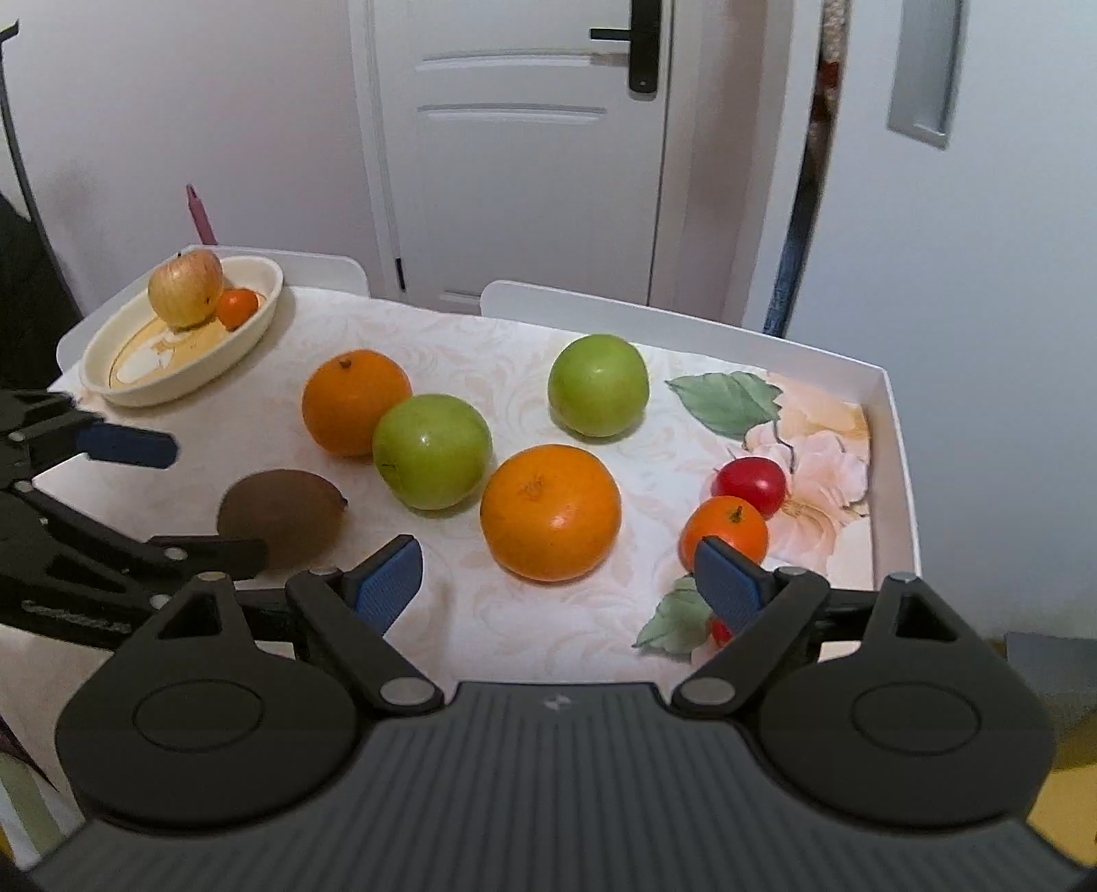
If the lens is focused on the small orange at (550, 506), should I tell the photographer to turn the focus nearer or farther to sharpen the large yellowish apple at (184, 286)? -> farther
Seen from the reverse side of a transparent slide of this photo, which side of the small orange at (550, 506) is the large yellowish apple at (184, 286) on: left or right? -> right
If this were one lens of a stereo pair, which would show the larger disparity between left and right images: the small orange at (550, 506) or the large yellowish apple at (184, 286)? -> the small orange
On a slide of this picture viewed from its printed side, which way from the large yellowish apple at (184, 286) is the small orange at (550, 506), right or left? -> right
